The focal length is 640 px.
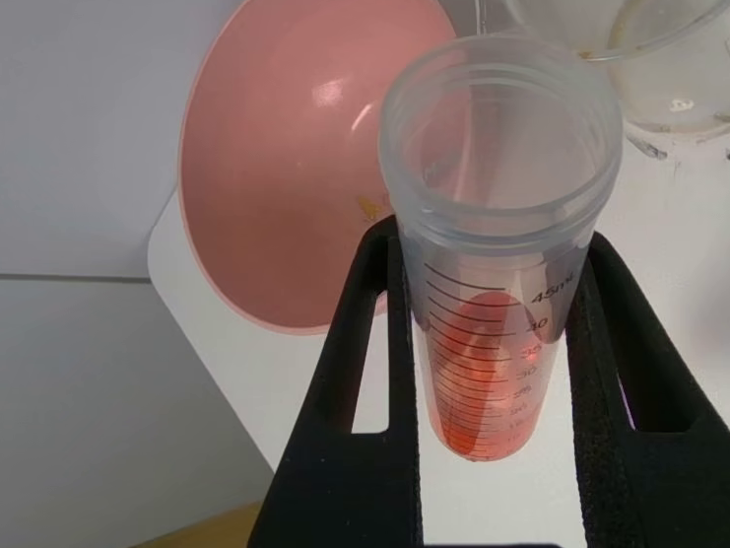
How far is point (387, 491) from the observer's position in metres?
0.074

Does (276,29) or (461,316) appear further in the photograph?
(276,29)

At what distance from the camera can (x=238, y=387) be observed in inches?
14.96

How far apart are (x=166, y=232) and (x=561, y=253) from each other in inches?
14.33

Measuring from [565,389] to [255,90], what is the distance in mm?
195

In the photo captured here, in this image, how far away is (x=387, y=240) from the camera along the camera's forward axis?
0.397 ft

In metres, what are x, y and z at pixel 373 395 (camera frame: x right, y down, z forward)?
(0.006, 0.062, 0.327)

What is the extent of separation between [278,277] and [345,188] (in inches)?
2.31

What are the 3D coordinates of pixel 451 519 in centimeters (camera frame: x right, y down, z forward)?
(4.1, 11.5, 29.6)

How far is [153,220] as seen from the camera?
1.393 ft

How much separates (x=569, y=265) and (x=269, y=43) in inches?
9.11

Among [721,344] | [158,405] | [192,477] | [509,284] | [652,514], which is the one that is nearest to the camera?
[652,514]

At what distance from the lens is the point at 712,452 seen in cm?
7.1

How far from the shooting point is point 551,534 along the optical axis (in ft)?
0.865

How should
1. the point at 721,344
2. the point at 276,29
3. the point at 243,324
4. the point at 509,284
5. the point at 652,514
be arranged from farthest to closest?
the point at 243,324 > the point at 276,29 > the point at 721,344 > the point at 509,284 > the point at 652,514

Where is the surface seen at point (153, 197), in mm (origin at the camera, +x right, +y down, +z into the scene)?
(-131, -48, 411)

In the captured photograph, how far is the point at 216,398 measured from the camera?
0.633m

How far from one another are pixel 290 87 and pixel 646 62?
0.525ft

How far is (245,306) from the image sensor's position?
0.886 feet

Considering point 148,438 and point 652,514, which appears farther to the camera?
point 148,438

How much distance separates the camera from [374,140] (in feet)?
1.030

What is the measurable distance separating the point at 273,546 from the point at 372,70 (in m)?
0.260

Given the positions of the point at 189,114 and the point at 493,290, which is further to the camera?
the point at 189,114
